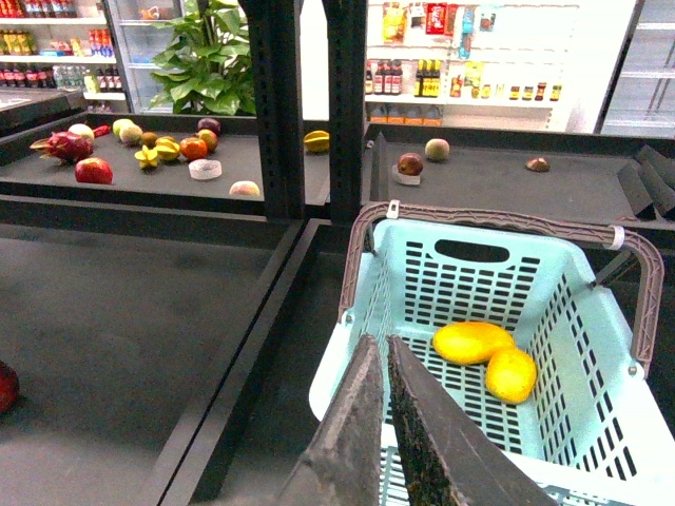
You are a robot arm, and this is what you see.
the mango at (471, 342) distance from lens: 0.612 m
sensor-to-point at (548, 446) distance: 0.492 m
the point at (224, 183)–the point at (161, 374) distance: 0.762 m
